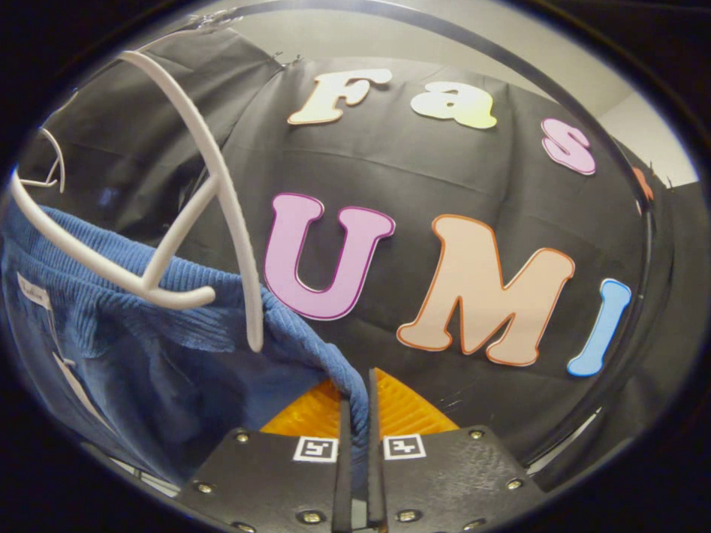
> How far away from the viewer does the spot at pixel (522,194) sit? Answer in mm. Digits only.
413
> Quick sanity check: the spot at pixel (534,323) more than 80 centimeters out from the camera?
No.
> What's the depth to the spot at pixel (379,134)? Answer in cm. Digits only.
50.3
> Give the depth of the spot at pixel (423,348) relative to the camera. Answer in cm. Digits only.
43.0
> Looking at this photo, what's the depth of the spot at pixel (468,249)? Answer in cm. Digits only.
40.6
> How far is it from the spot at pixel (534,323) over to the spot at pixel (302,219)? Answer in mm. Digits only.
565
